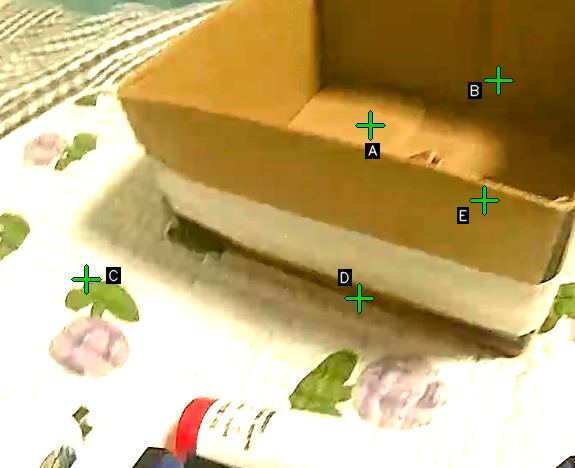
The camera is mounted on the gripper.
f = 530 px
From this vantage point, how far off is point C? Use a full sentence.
Point C has a depth from the camera of 300 millimetres.

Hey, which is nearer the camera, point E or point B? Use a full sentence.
Between point E and point B, the lens is nearest to point E.

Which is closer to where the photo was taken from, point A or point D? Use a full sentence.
Point A and point D differ in depth, and the closer of them is point D.

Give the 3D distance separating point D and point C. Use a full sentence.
The real-world distance between point D and point C is approximately 162 millimetres.

